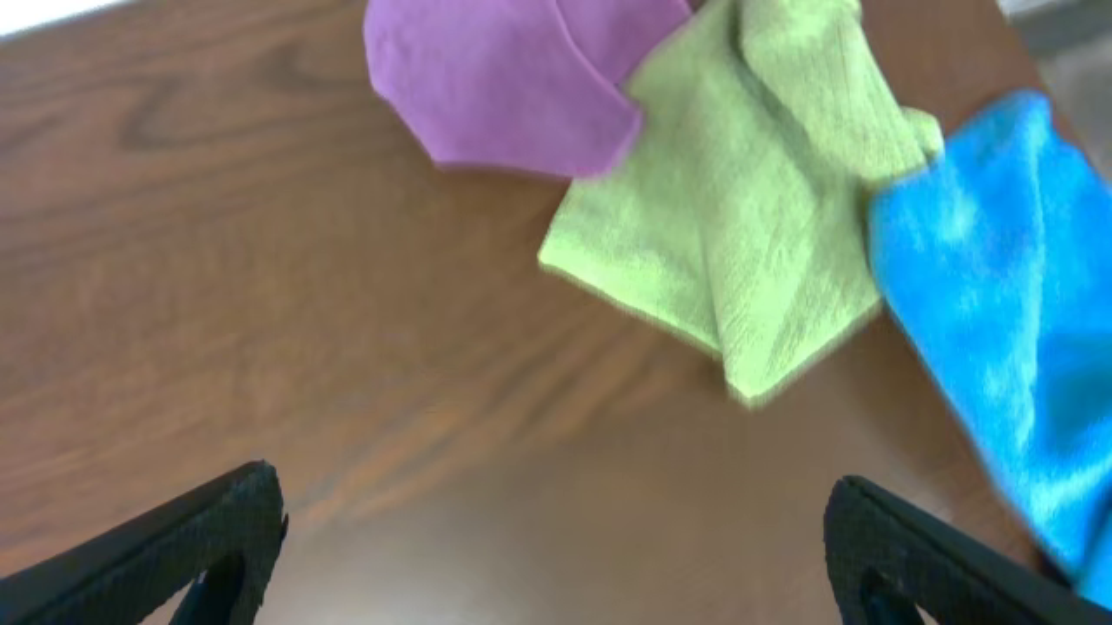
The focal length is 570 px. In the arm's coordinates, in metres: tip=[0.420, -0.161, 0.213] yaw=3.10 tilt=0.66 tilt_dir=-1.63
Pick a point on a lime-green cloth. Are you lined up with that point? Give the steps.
Lime-green cloth: at (747, 193)
Going straight down, the gripper lands at: (544, 464)
Offset right in the image ≈ 0.109 m
Offset up in the image ≈ 0.146 m
Image right, in the arm's axes = (cos(yaw), sin(yaw)) = (cos(3.10), sin(3.10)) = (-0.999, 0.042)
Image up, in the arm's axes = (-sin(yaw), cos(yaw)) = (-0.042, -0.999)
Move = offset right * image right + offset up * image up = 0.109 * (-0.999, 0.042) + 0.146 * (-0.042, -0.999) = (-0.115, -0.141) m
New position = tip + move = (0.420, -0.161) + (-0.115, -0.141) = (0.305, -0.302) m
Length of the move = sqrt((-0.115)^2 + (-0.141)^2) = 0.182 m
Lined up (within 0.02 m)? 0.182 >= 0.02, so no
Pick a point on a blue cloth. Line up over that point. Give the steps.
Blue cloth: at (999, 296)
Going straight down, the gripper lands at: (544, 464)
Offset right in the image ≈ 0.233 m
Offset up in the image ≈ 0.088 m
Image right, in the arm's axes = (cos(yaw), sin(yaw)) = (cos(3.10), sin(3.10)) = (-0.999, 0.042)
Image up, in the arm's axes = (-sin(yaw), cos(yaw)) = (-0.042, -0.999)
Move = offset right * image right + offset up * image up = 0.233 * (-0.999, 0.042) + 0.088 * (-0.042, -0.999) = (-0.236, -0.078) m
New position = tip + move = (0.420, -0.161) + (-0.236, -0.078) = (0.184, -0.239) m
Length of the move = sqrt((-0.236)^2 + (-0.078)^2) = 0.249 m
Already lined up (within 0.02 m)? 0.249 >= 0.02, so no
